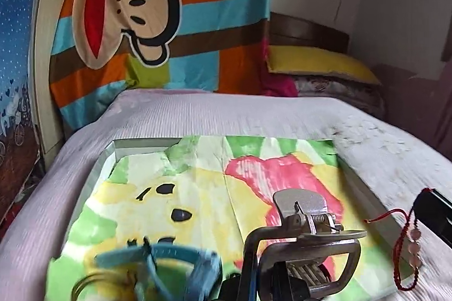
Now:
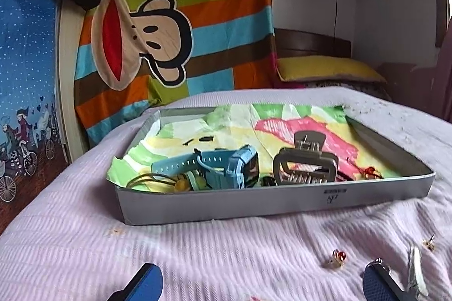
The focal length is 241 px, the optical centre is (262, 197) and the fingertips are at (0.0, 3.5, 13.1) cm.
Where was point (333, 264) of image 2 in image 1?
out of view
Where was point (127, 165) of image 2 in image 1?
[68, 262]
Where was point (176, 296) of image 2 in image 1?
out of view
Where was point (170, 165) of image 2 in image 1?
[118, 260]
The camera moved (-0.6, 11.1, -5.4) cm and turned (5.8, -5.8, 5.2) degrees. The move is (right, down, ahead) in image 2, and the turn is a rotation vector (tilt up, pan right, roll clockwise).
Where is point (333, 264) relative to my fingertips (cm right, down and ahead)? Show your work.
Same point in image 1: out of view, so can't triangulate
Depth ≈ 18.1 cm
Right of the camera ≈ 5.6 cm
Down from the camera ≈ 5.4 cm
From the fingertips = (right, down, depth) - fingertips = (5.6, 5.4, 18.1) - (0.0, 3.5, 13.1) = (5.6, 1.9, 5.0) cm
Between the fingers? no
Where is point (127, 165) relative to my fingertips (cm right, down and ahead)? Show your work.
Same point in image 1: (68, 262)
Lens distortion: too large to triangulate
Depth ≈ 20.3 cm
Right of the camera ≈ -12.9 cm
Down from the camera ≈ -3.0 cm
From the fingertips = (right, down, depth) - fingertips = (-12.9, -3.0, 20.3) - (0.0, 3.5, 13.1) = (-12.9, -6.5, 7.2) cm
Between the fingers? no
